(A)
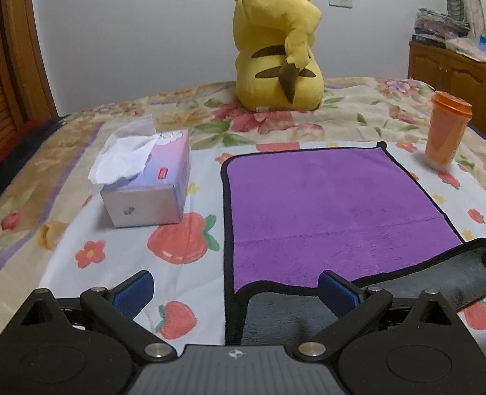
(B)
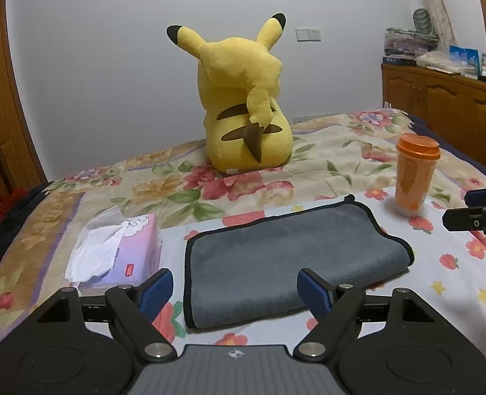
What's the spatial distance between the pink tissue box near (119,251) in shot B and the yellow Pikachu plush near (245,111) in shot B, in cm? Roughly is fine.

44 centimetres

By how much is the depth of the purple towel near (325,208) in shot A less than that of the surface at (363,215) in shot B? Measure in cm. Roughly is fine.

10 centimetres

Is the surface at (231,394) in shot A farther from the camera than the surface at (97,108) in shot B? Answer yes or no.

no

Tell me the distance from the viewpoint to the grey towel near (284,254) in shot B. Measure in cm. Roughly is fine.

34 centimetres

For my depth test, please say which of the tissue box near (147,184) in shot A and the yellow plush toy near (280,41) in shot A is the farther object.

the yellow plush toy

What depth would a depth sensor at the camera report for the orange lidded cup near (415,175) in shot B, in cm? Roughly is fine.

36 centimetres

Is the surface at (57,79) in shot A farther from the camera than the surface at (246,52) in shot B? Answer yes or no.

yes

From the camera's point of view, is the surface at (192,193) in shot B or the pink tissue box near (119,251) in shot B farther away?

the surface at (192,193) in shot B

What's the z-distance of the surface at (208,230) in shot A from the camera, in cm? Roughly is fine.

28 centimetres

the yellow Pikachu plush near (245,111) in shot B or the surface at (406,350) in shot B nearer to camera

the surface at (406,350) in shot B

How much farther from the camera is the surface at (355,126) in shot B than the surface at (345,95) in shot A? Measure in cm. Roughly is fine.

14 centimetres

